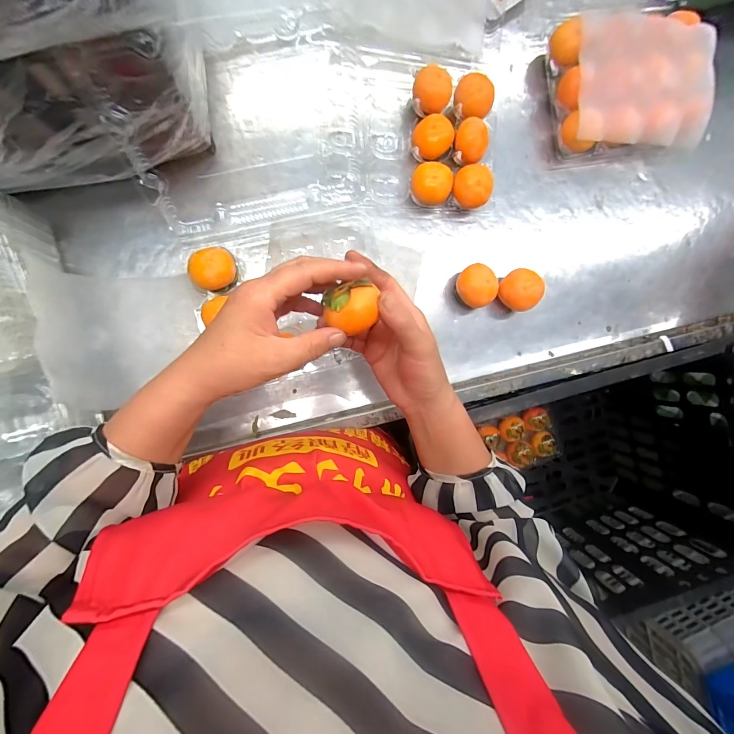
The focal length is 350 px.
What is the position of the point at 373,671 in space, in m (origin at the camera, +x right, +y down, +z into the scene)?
(0.003, 0.139, 0.160)

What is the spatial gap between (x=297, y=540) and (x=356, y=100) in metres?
0.491

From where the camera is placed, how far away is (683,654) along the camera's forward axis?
2.831ft

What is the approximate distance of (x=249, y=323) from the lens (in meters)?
0.239

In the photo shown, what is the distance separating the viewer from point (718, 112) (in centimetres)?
51.4

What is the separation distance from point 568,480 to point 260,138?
820mm

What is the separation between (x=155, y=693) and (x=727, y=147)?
86.5 cm

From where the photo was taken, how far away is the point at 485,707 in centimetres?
16.0

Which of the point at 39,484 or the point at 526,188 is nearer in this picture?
the point at 39,484

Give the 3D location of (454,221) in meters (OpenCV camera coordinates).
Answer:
(0.116, -0.194, 0.467)

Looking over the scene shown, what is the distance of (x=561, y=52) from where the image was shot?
0.446 metres

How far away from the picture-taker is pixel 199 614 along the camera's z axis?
6.72 inches

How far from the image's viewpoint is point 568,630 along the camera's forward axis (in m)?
0.190

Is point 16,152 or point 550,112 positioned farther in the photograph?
point 550,112

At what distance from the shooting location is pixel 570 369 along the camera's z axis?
47.7 cm

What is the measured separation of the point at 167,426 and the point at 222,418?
20.0 centimetres

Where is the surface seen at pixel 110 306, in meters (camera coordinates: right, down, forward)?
(-0.301, -0.070, 0.409)

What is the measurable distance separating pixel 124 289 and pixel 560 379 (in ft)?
1.835

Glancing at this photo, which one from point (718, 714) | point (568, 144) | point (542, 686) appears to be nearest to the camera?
point (542, 686)

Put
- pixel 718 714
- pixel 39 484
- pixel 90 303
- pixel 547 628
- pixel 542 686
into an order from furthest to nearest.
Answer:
pixel 718 714 > pixel 90 303 > pixel 39 484 > pixel 547 628 > pixel 542 686

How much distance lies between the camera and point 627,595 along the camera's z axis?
19.89 inches

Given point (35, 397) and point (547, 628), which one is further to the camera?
point (35, 397)
